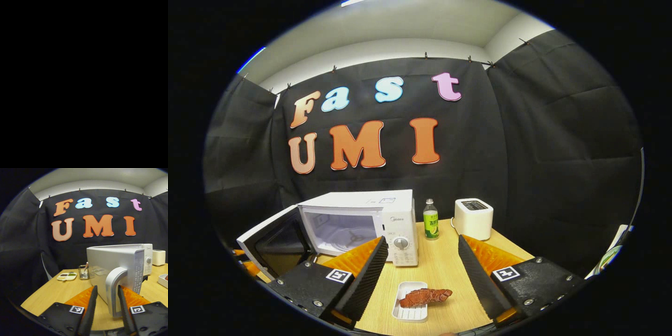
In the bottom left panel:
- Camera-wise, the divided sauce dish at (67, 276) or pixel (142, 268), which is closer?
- Pixel (142, 268).
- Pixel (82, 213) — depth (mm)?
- Around 913 millimetres.
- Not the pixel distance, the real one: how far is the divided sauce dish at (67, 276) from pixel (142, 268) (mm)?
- Around 617 millimetres.
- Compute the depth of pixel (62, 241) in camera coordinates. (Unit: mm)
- Around 982 millimetres.
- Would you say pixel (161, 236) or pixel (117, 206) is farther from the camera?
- Pixel (117, 206).
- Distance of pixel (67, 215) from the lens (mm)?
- Around 936 millimetres.
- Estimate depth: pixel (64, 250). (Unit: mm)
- Around 992 millimetres.
